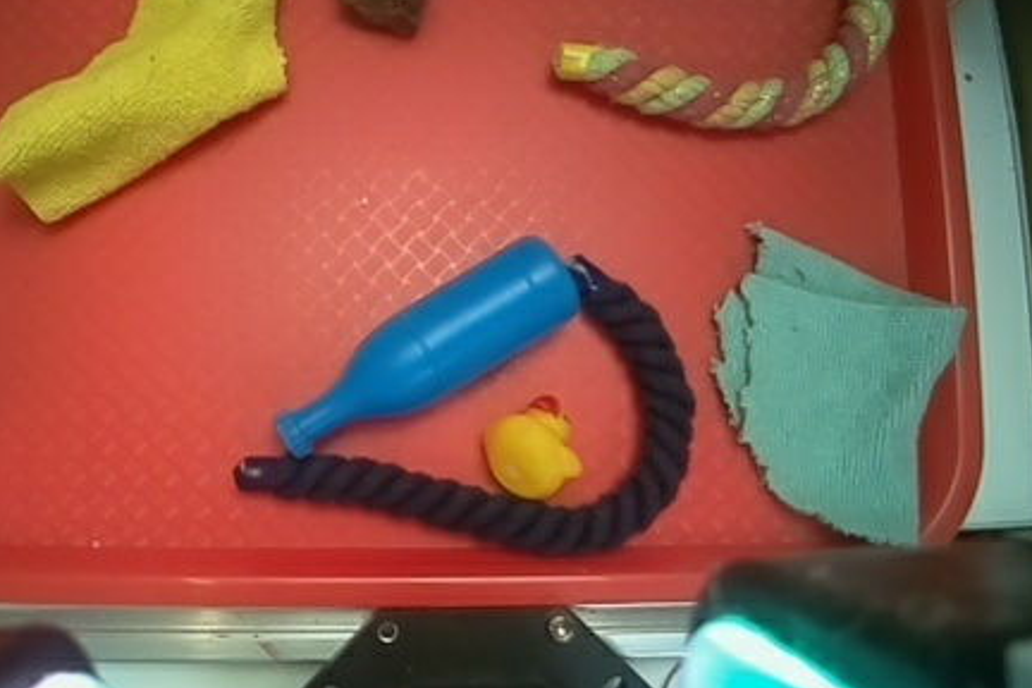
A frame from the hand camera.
[request] how far away is the teal cloth near (844, 390) from the camera in this shot
[reply] Around 28.6cm.
[request] The yellow duck — how wide is it in reality?
[reply] Something like 3.2cm.
[request] Can you measure the yellow cloth near (161, 41) to the tray near (161, 342)?
[reply] Approximately 10.5cm.
